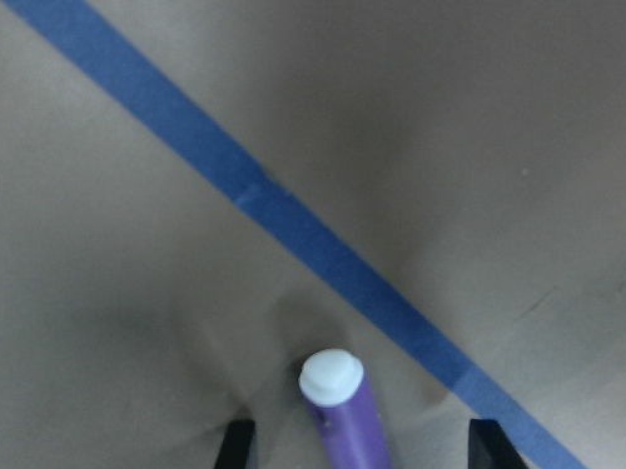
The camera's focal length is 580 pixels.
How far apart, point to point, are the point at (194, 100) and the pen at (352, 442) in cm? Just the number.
8.5

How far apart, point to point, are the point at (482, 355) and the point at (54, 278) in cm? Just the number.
10.4

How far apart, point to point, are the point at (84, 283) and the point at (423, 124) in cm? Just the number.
7.9

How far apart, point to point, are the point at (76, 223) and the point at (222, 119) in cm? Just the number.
3.7

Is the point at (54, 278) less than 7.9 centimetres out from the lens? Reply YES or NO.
NO.

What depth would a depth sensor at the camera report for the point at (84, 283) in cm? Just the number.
12.5

